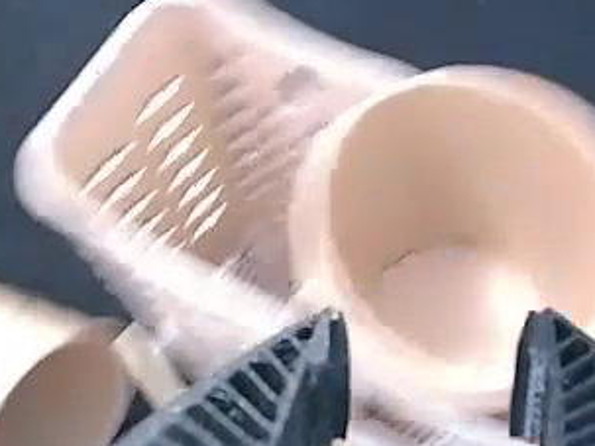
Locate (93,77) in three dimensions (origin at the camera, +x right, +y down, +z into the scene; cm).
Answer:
(-5.3, -3.8, 24.2)

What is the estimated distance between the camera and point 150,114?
268mm

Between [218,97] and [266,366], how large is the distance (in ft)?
0.602

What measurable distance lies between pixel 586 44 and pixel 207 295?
0.264 metres

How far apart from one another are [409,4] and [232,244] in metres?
0.153

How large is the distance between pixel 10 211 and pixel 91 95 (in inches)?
6.52

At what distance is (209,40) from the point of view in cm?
26.5

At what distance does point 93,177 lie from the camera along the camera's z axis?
0.845ft

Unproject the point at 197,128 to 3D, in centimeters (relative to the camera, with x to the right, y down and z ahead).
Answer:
(-3.2, -3.1, 29.4)

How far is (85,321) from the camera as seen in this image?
374 millimetres

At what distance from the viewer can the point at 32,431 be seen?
34.5 centimetres

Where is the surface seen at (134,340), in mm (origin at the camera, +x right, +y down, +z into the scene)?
(-64, 47, 368)

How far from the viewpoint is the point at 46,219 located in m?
0.391

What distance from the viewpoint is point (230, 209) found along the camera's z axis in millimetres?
343

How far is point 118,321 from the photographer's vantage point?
1.224 feet

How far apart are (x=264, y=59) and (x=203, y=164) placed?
5.8cm

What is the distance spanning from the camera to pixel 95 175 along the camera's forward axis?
0.846ft
